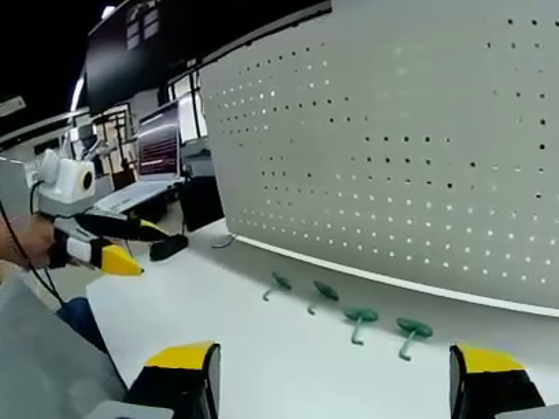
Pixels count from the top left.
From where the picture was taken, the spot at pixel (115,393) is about 26.1 cm away.
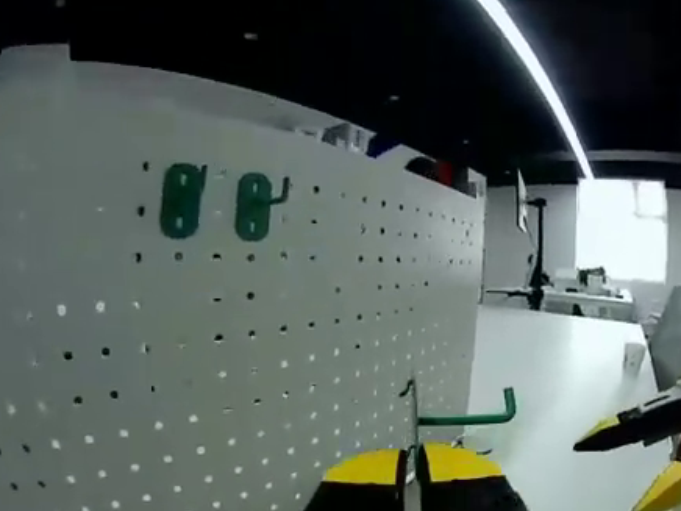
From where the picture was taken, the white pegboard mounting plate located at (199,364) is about 19.2 cm away.
